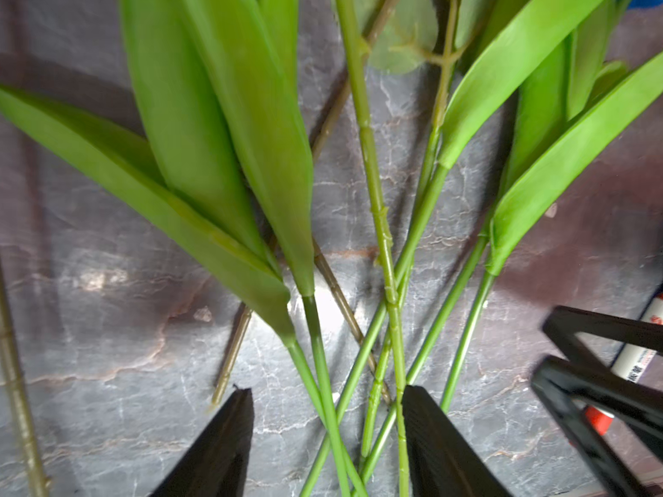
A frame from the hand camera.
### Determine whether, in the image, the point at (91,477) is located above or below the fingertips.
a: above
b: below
b

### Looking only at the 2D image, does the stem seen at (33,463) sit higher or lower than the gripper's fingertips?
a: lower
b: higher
a

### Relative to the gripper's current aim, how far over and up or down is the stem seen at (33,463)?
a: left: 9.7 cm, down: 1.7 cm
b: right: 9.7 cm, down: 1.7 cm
a

